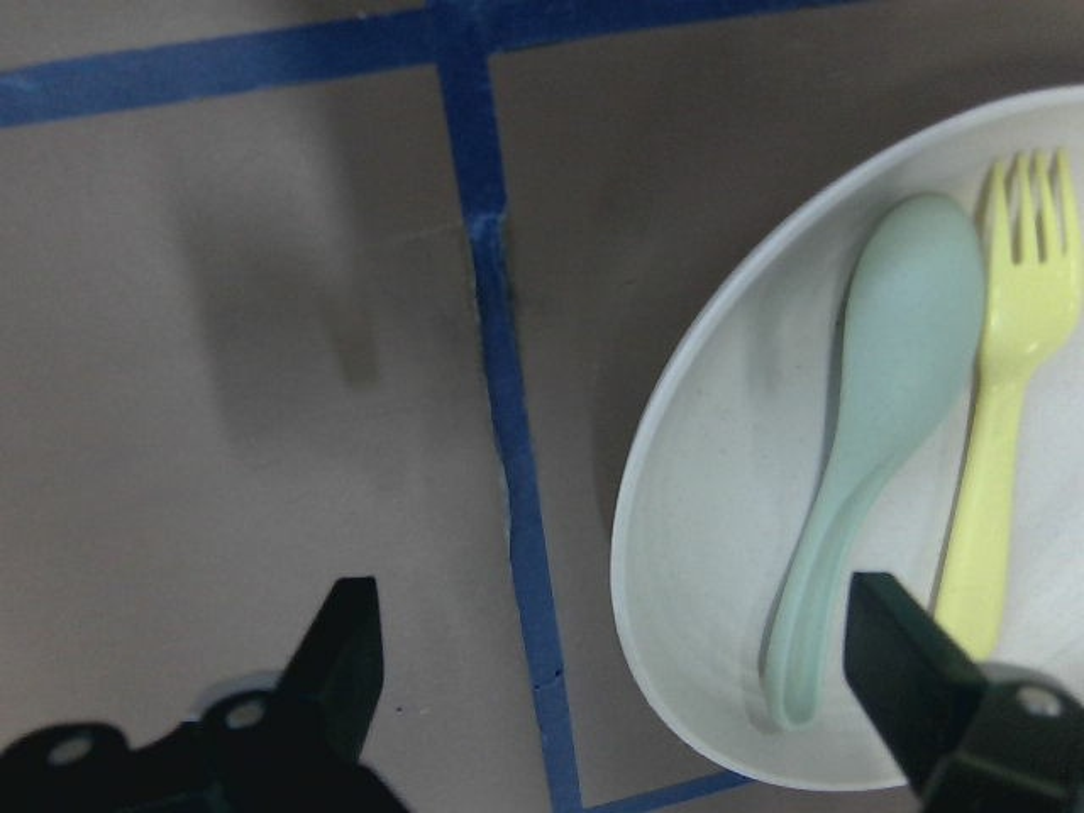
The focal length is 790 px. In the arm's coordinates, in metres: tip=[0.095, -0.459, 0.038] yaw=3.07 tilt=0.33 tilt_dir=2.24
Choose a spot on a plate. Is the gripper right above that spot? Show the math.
Plate: at (729, 453)
Spot straight below the gripper: (562, 479)
Error right in the picture ≈ 0.045 m
Error up in the picture ≈ 0.000 m
Picture right, in the arm's axes = (cos(yaw), sin(yaw)) = (cos(3.07), sin(3.07)) = (-0.997, 0.072)
Picture up, in the arm's axes = (-sin(yaw), cos(yaw)) = (-0.072, -0.997)
Move = error right × picture right + error up × picture up = 0.045 × (-0.997, 0.072) + 0.000 × (-0.072, -0.997) = (-0.045, 0.003) m
Goal = tip + move = (0.095, -0.459) + (-0.045, 0.003) = (0.050, -0.456) m
Length of the move = √((-0.045)² + 0.003²) = 0.045 m
Lined up (within 0.02 m)? 0.045 ≥ 0.02, so no
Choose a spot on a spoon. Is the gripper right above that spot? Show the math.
Spoon: at (912, 322)
Spot straight below the gripper: (562, 479)
Error right in the picture ≈ 0.078 m
Error up in the picture ≈ 0.040 m
Picture right, in the arm's axes = (cos(yaw), sin(yaw)) = (cos(3.07), sin(3.07)) = (-0.997, 0.072)
Picture up, in the arm's axes = (-sin(yaw), cos(yaw)) = (-0.072, -0.997)
Move = error right × picture right + error up × picture up = 0.078 × (-0.997, 0.072) + 0.040 × (-0.072, -0.997) = (-0.081, -0.034) m
Goal = tip + move = (0.095, -0.459) + (-0.081, -0.034) = (0.014, -0.493) m
Length of the move = √((-0.081)² + (-0.034)²) = 0.088 m
Lined up (within 0.02 m)? 0.088 ≥ 0.02, so no
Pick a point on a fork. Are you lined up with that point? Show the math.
Fork: at (1034, 292)
Spot straight below the gripper: (562, 479)
Error right in the picture ≈ 0.110 m
Error up in the picture ≈ 0.044 m
Picture right, in the arm's axes = (cos(yaw), sin(yaw)) = (cos(3.07), sin(3.07)) = (-0.997, 0.072)
Picture up, in the arm's axes = (-sin(yaw), cos(yaw)) = (-0.072, -0.997)
Move = error right × picture right + error up × picture up = 0.110 × (-0.997, 0.072) + 0.044 × (-0.072, -0.997) = (-0.113, -0.036) m
Goal = tip + move = (0.095, -0.459) + (-0.113, -0.036) = (-0.018, -0.495) m
Length of the move = √((-0.113)² + (-0.036)²) = 0.119 m
Lined up (within 0.02 m)? 0.119 ≥ 0.02, so no
